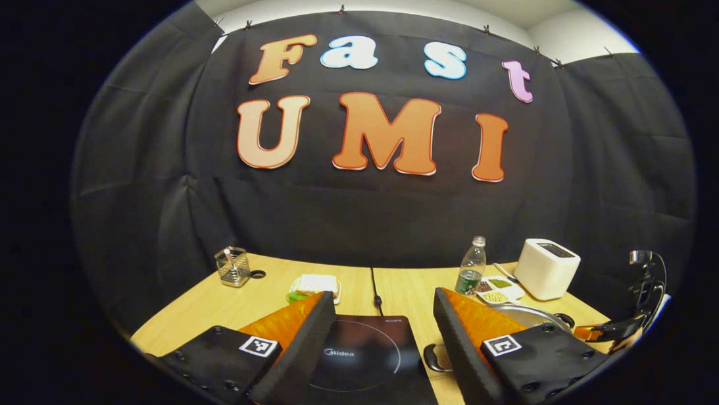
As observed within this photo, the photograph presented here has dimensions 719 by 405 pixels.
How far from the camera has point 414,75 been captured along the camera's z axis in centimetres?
61.9

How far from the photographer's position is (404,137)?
672 millimetres

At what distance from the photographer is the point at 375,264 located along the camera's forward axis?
796 mm

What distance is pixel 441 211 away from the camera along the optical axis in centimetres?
72.8

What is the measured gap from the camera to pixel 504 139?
0.640 meters

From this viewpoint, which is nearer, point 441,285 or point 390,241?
point 441,285

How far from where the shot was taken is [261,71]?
66.6 centimetres

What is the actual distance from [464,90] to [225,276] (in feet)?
3.513

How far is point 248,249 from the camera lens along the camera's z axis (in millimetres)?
831

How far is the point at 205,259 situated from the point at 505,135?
1.379 metres

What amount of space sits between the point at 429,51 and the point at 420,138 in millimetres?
437

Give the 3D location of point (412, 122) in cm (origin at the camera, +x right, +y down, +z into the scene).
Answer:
(17.6, -31.2, 65.5)

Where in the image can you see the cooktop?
(366, 367)

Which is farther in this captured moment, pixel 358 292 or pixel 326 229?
pixel 326 229

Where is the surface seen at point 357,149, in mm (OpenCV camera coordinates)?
(-9, -203, 696)

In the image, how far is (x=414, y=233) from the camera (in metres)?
0.755

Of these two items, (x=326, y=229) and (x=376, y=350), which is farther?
(x=326, y=229)

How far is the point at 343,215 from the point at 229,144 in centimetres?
58.3
